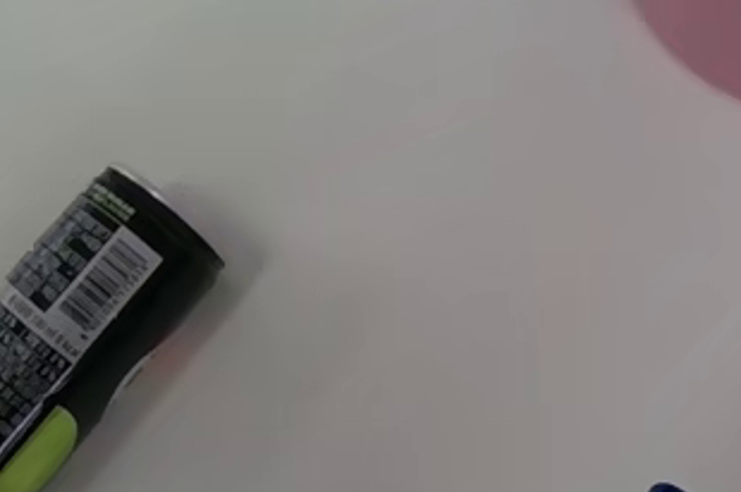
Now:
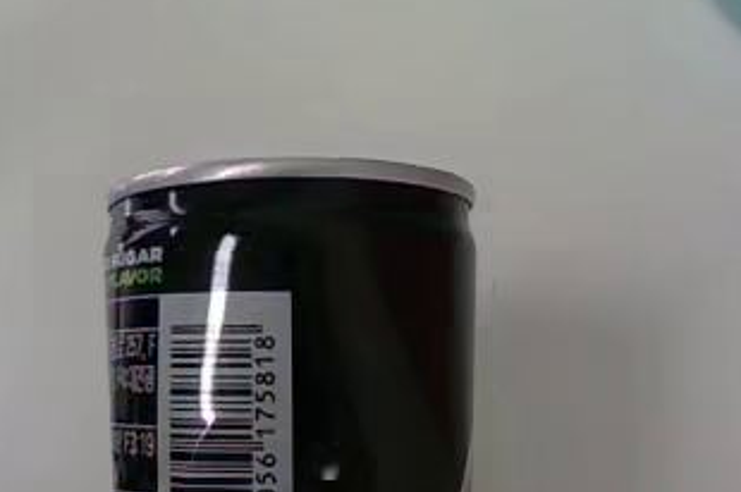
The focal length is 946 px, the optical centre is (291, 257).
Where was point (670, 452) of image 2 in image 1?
[248, 148]
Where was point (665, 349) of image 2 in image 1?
[248, 94]
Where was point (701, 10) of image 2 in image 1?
out of view
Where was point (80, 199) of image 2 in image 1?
out of view
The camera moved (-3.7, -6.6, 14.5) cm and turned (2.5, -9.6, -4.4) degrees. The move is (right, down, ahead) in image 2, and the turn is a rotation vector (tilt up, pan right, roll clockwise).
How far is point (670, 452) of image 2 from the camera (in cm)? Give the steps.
Same point in image 1: (248, 148)
Lens distortion: small
Without the rotation = (248, 148) rotated by (-2.5, 9.6, 4.4) degrees = (414, 192)
Disparity in y = 192 - 452 = -260 px
Pixels from centre = 192 - 257 = -65 px
Depth = (focal length * move down - pixels from centre * move ahead) / disparity = (946 * (-6.6) - (-65) * 14.5) / (-260) = (-6243.6 - (-942.5)) / (-260) = -5301.1 / (-260) = 20.4 cm
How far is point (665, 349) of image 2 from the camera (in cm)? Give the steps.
Same point in image 1: (248, 94)
Lens distortion: small
Without the rotation = (248, 94) rotated by (-2.5, 9.6, 4.4) degrees = (418, 138)
Disparity in x = 418 - 665 = -247 px
Pixels from centre = 418 - 291 = 127 px
Depth = (focal length * move right - pixels from centre * move ahead) / disparity = (946 * (-3.7) - 127 * 14.5) / (-247) = (-3500.2 - 1841.5) / (-247) = -5341.7 / (-247) = 21.6 cm
